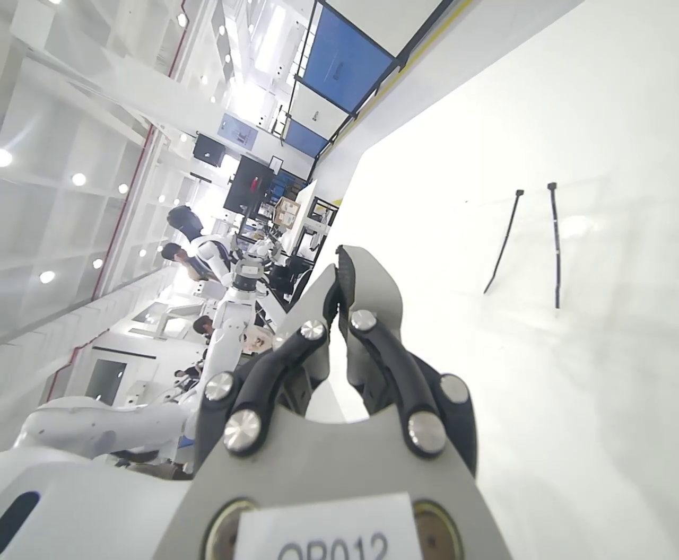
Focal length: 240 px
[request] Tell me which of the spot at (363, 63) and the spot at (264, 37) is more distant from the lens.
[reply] the spot at (264, 37)
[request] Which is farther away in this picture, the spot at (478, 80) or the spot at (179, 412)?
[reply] the spot at (179, 412)
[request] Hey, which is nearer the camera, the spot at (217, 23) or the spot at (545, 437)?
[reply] the spot at (545, 437)
